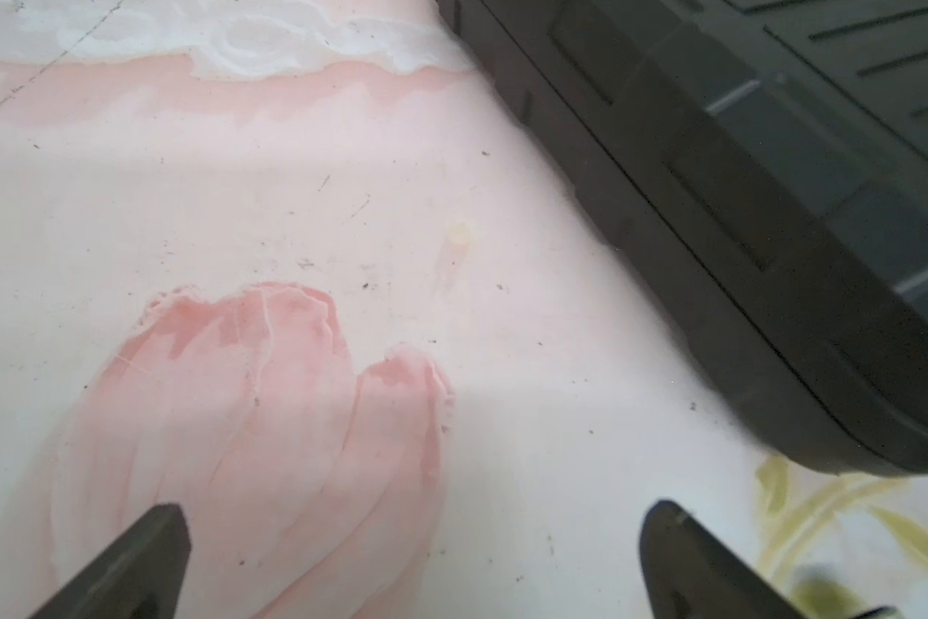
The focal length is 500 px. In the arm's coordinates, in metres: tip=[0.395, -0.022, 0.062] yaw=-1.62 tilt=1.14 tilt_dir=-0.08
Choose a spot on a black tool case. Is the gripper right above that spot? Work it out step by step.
Black tool case: at (829, 120)
Going straight down, the gripper lands at: (402, 570)
Error right in the picture ≈ 0.106 m
Error up in the picture ≈ 0.083 m
Picture right, in the arm's axes = (cos(yaw), sin(yaw)) = (cos(-1.62), sin(-1.62)) = (-0.049, -0.999)
Picture up, in the arm's axes = (-sin(yaw), cos(yaw)) = (0.999, -0.049)
Move = error right × picture right + error up × picture up = 0.106 × (-0.049, -0.999) + 0.083 × (0.999, -0.049) = (0.078, -0.110) m
Goal = tip + move = (0.395, -0.022) + (0.078, -0.110) = (0.473, -0.132) m
Distance to move = √(0.078² + (-0.110)²) = 0.135 m
Lined up (within 0.02 m)? 0.135 ≥ 0.02, so no
